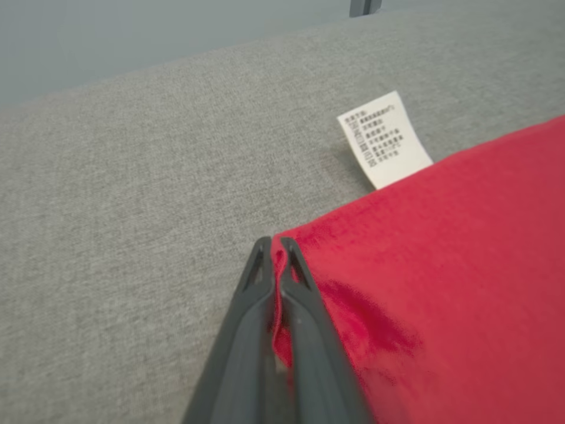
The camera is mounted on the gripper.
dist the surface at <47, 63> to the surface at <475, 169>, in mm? Roughly 554 millimeters.
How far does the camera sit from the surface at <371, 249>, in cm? It's roughly 9.8 centimeters from the lens.
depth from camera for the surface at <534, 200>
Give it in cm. 10.2 centimeters from the camera.
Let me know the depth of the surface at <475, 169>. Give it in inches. 4.5 inches from the camera.
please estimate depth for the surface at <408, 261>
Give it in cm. About 9.4 centimeters.
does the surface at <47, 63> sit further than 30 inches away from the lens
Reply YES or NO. NO
